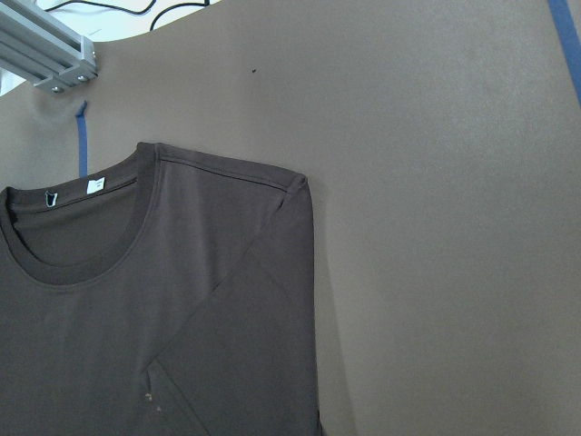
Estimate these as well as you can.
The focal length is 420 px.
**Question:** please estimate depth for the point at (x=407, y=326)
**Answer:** 26.9 cm.

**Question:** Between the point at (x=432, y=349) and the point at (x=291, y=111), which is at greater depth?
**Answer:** The point at (x=291, y=111).

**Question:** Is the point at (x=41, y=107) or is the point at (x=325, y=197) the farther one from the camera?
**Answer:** The point at (x=41, y=107).

